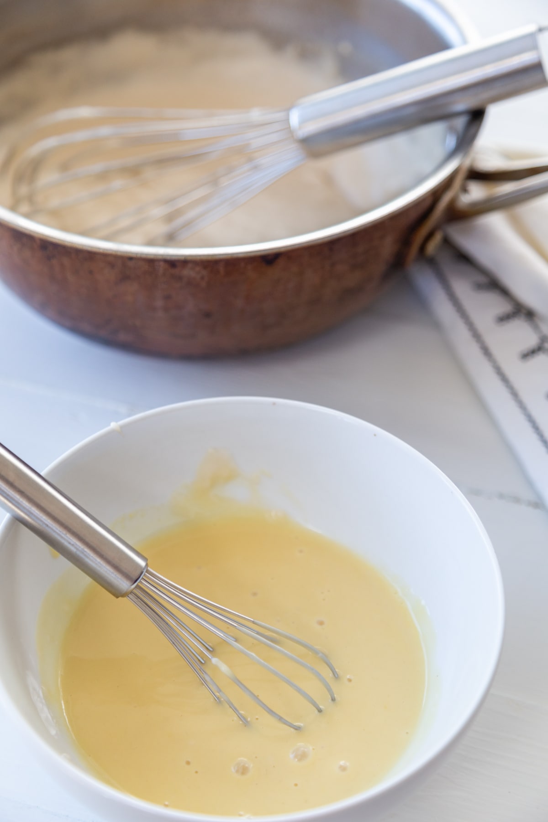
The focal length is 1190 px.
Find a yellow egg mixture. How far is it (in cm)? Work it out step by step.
Location: (204, 735)
Endpoints: (64, 705), (421, 646)
Span in pixels = √((421 - 64)² + (705 - 646)²) = 362 px
Real span ≈ 11.5 cm
Depth = focal length × real span / span in pixels = 1190 × 11.5 / 362 = 37.8 cm
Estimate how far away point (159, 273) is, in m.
0.421
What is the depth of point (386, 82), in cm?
45.5
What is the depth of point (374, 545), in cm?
41.2
